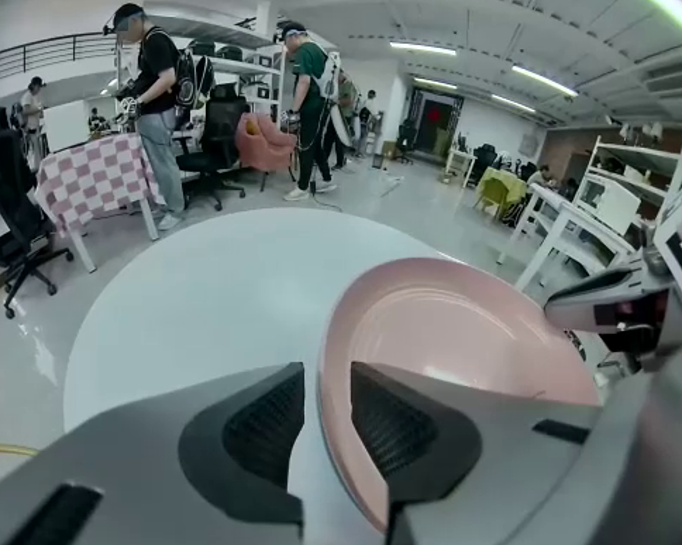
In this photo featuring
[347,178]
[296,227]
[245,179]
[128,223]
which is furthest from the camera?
[347,178]

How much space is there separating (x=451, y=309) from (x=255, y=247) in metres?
0.248

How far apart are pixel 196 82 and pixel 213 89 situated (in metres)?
0.697

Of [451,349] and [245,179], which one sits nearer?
[451,349]

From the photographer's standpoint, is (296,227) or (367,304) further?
(296,227)

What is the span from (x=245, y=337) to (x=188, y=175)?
237.7 cm

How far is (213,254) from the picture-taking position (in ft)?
0.830

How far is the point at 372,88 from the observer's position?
13.677 feet

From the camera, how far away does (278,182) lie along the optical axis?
2386mm

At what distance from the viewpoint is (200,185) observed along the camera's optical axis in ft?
5.971

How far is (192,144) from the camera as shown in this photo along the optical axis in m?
1.635

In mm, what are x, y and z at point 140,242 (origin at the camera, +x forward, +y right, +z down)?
(1146, -1431, -194)

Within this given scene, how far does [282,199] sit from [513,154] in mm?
6569

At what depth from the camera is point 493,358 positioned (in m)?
0.166

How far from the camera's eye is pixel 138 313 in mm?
166

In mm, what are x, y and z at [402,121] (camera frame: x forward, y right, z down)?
(4913, 1727, -4058)

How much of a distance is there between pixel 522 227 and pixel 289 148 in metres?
2.507

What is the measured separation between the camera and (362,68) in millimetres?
3928

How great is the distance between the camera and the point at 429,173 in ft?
14.493

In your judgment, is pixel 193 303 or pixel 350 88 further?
pixel 350 88

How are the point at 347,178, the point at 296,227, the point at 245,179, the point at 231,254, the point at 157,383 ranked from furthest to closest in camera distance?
the point at 347,178 > the point at 245,179 > the point at 296,227 > the point at 231,254 > the point at 157,383

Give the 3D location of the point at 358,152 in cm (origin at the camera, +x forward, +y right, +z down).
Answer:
(466.3, 45.6, -287.0)

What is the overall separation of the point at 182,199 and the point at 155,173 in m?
0.305
